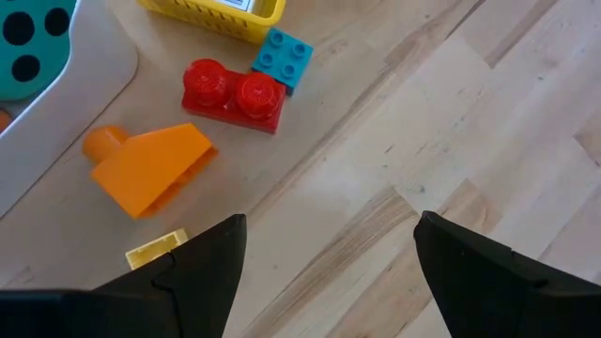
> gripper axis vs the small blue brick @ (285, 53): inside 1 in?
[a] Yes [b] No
[b] No
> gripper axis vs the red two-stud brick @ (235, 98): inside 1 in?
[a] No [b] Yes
[a] No
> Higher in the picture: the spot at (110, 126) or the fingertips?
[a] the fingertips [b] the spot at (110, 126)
[b] the spot at (110, 126)
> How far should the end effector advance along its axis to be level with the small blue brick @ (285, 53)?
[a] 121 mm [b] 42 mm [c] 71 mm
[a] 121 mm
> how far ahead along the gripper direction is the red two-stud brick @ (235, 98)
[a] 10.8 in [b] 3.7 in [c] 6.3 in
[b] 3.7 in
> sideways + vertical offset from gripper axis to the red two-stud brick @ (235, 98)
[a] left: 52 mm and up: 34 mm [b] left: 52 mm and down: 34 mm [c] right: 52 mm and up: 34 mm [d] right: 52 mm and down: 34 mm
[a] left: 52 mm and up: 34 mm
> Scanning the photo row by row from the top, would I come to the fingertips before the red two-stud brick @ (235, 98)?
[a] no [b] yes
[a] no
